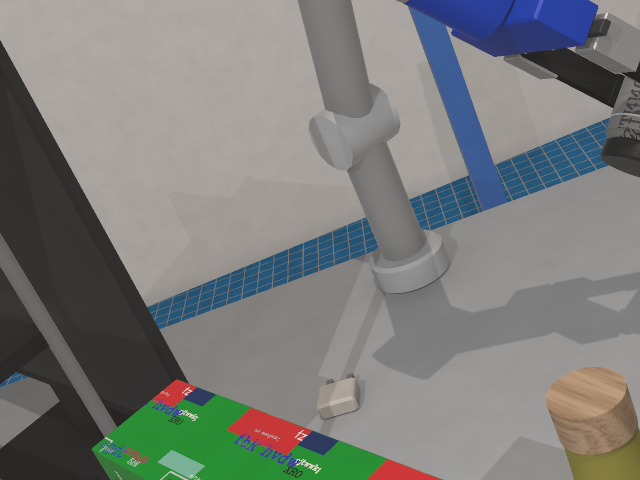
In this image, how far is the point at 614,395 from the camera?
0.36 meters

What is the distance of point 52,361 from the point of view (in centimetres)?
99.5

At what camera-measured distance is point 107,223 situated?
9.981ft

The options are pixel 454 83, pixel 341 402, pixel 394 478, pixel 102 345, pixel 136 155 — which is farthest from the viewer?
pixel 136 155

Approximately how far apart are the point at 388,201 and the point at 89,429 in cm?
41.1

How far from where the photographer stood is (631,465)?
0.36m

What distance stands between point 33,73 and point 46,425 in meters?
1.90

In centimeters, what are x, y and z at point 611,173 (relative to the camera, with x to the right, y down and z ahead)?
(34.4, -7.9, 116.5)

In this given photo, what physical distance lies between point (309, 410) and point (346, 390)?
0.05m

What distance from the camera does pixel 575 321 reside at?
936mm

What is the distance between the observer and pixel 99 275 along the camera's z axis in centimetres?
78.1

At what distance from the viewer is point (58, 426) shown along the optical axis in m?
1.13

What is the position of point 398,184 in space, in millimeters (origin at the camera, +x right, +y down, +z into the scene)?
(86, -61, 1077)

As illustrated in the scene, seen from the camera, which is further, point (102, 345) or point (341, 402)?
point (341, 402)

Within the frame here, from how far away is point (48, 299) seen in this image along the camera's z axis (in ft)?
2.94

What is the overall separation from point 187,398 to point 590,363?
0.51 metres

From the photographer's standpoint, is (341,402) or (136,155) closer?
(341,402)

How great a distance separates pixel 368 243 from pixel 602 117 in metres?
0.83

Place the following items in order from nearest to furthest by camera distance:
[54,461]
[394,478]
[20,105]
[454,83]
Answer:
[394,478]
[20,105]
[54,461]
[454,83]

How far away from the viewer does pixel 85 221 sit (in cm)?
74.1

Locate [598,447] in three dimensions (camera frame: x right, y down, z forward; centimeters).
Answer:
(10.1, 7.5, 35.8)

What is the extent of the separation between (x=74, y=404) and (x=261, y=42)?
1.95 meters

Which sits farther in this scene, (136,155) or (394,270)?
(136,155)
